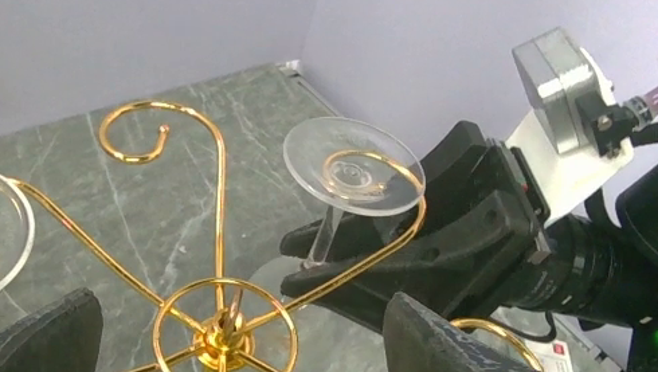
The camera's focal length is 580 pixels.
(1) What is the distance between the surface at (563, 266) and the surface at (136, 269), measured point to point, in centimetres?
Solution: Roughly 45.0 centimetres in a straight line.
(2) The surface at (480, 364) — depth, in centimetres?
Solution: 9.8 centimetres or so.
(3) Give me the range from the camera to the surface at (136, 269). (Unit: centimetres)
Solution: Roughly 59.9 centimetres from the viewpoint.
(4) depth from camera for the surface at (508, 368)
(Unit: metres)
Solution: It's 0.097 metres away.
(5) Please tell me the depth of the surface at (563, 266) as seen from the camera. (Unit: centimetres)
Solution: It's 28.1 centimetres away.
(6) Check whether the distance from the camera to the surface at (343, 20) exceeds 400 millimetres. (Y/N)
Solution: Y
